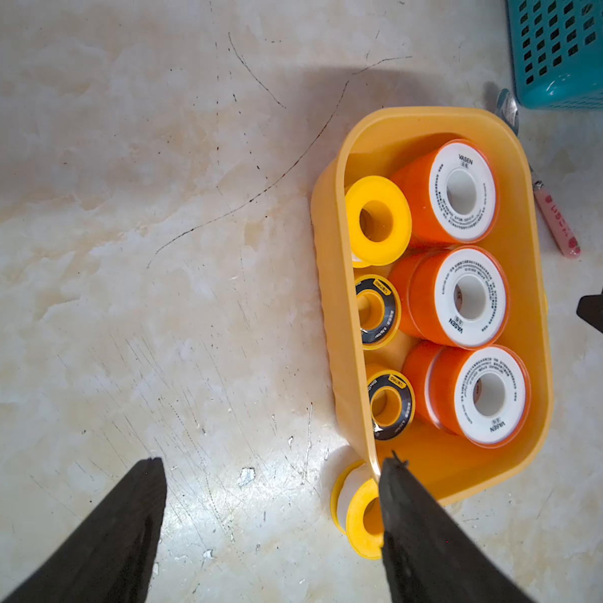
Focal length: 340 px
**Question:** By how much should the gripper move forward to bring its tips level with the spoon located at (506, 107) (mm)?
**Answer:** That'd be 285 millimetres.

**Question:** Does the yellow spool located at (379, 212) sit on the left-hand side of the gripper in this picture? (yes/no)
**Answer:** no

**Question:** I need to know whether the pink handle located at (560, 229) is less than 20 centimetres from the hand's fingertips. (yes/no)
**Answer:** no

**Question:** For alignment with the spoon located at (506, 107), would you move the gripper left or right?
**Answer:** I'd say right.

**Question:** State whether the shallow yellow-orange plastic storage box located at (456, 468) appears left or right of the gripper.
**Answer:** Pretty sure it's right.

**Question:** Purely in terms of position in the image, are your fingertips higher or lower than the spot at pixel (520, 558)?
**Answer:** The fingertips are higher in the image.

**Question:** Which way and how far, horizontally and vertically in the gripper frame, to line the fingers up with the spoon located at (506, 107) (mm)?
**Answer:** Move 223 millimetres right and 90 millimetres up.

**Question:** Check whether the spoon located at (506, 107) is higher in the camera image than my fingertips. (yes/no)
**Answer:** Yes.

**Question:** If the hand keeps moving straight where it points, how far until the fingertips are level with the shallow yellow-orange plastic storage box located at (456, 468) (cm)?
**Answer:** 10.5 centimetres or so.

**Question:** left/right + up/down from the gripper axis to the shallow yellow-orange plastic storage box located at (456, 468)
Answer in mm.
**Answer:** You'd move 142 millimetres right and 133 millimetres down.

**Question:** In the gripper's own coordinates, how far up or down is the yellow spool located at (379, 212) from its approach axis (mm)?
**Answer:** Shift 27 millimetres up.

